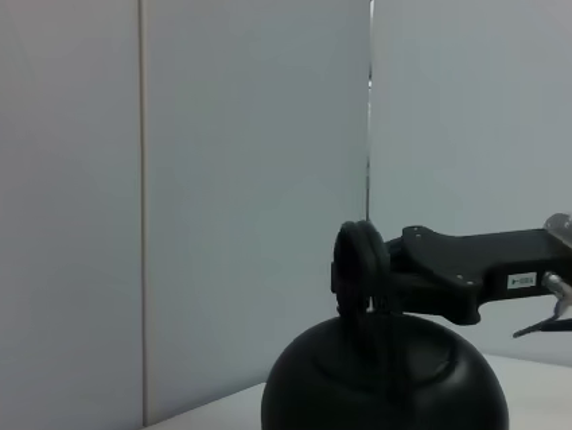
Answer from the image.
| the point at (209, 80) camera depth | 29.8 inches. |
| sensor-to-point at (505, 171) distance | 37.0 inches. |
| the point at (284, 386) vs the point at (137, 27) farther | The point at (137, 27). |
